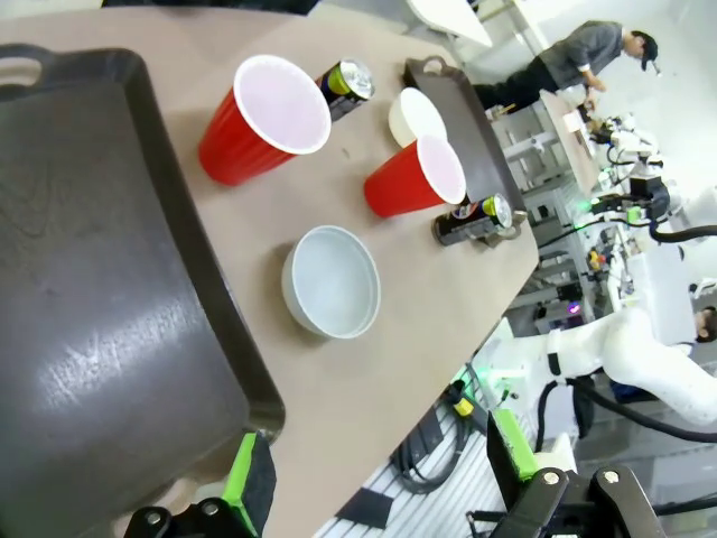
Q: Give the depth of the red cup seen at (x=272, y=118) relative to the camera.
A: about 35.6 cm
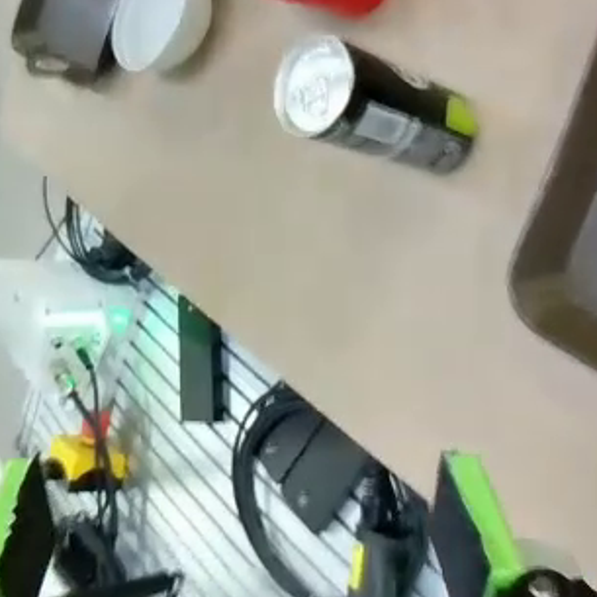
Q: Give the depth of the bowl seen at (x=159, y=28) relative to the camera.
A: about 60.5 cm
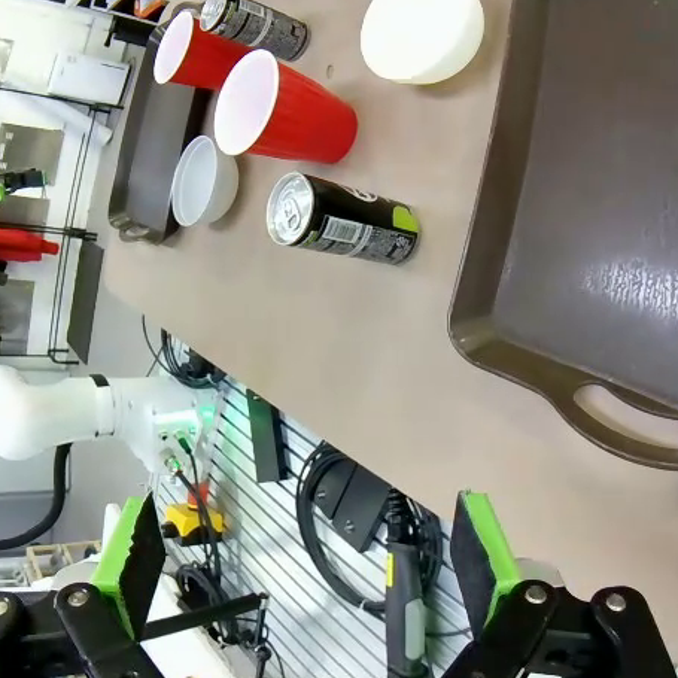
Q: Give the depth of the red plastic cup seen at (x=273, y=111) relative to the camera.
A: about 40.4 cm
